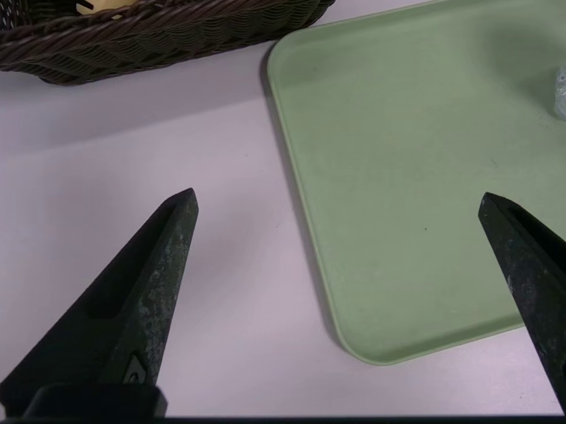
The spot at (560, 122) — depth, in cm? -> 29.7
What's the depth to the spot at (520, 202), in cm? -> 28.7
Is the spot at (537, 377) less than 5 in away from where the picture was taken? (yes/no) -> no
